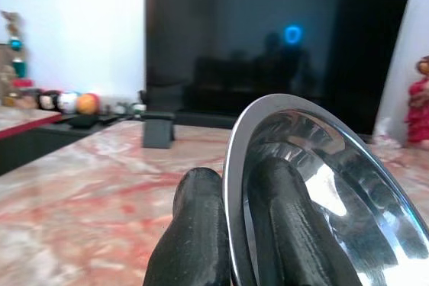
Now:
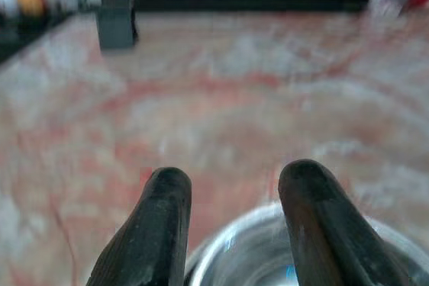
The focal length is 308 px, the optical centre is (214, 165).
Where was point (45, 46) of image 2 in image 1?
[96, 136]
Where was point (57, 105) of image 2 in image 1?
[100, 182]
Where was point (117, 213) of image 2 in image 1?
[139, 270]
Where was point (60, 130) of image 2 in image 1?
[99, 201]
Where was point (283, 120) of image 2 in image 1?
hidden
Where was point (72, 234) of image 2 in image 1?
[98, 283]
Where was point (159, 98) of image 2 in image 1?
hidden
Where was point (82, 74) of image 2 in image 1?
[124, 161]
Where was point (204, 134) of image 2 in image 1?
hidden
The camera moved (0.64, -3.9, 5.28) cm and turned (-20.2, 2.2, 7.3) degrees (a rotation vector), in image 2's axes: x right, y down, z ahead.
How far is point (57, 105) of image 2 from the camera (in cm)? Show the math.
Match in image 1: (100, 182)
Lens distortion: small
Corrected for the turn = (100, 182) rotated by (20.2, -2.2, -7.3) degrees = (78, 87)
Disparity in x = 78 − 57 = 21 px
Pixels from centre = 78 − 214 = -136 px
Depth = (focal length × move right − pixels from centre × move ahead) ÷ disparity = (308 × 0.64 − (-136) × 5.28) ÷ 21 = (197.12 − (-718.08)) ÷ 21 = 915.2 ÷ 21 = 43.6 cm
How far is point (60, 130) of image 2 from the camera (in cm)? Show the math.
Match in image 1: (99, 201)
Lens distortion: small
Corrected for the turn = (99, 201) rotated by (20.2, -2.2, -7.3) degrees = (82, 107)
Disparity in y = 107 − 130 = -23 px
Pixels from centre = 107 − 165 = -58 px
Depth = (focal length × move down − pixels from centre × move ahead) ÷ disparity = (308 × (-3.9) − (-58) × 5.28) ÷ (-23) = (-1201.2 − (-306.24)) ÷ (-23) = -894.96 ÷ (-23) = 38.9 cm
